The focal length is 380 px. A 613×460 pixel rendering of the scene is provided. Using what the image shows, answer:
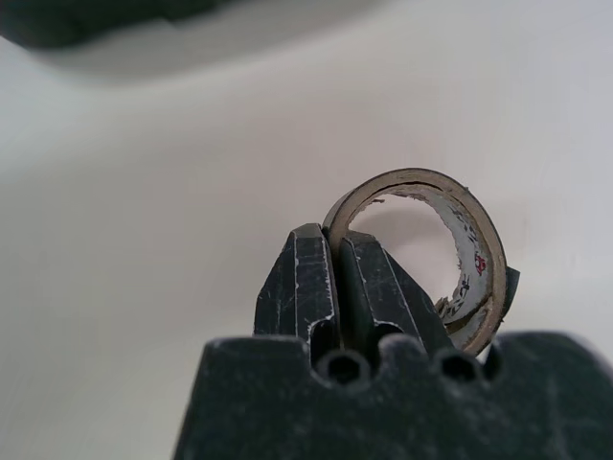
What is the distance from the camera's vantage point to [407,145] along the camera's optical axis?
127 millimetres

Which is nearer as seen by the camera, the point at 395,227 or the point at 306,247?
the point at 306,247

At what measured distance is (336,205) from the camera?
0.113 meters

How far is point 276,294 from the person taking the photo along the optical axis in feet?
0.232

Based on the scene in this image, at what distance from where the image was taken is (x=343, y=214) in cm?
10.8

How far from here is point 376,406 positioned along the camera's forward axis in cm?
5.2

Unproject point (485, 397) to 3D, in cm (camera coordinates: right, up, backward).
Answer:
(2.6, -2.3, -5.3)

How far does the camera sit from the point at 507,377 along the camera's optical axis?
55mm

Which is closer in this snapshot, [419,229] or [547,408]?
[547,408]

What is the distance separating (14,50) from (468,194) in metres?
0.153

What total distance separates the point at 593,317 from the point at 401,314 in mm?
101

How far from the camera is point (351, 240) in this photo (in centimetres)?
9.5

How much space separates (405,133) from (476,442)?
10.3cm

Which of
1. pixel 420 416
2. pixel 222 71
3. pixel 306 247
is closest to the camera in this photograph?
pixel 420 416

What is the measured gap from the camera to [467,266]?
11.1 cm

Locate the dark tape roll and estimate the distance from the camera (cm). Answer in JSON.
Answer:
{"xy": [469, 249], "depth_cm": 11.0}

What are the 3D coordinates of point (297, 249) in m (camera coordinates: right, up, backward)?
(-0.001, -0.004, -0.085)

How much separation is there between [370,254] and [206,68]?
0.307 feet
